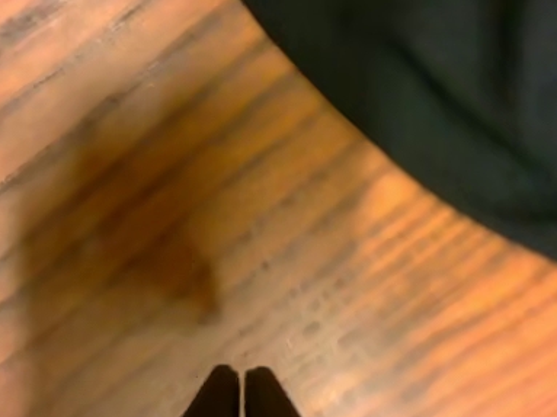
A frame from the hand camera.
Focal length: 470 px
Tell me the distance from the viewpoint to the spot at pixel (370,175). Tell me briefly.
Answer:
I'd estimate 11.3 centimetres.
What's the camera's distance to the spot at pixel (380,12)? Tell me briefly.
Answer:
The camera is 10.0 centimetres from the spot at pixel (380,12).
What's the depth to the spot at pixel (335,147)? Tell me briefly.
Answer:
The depth is 11.0 centimetres.
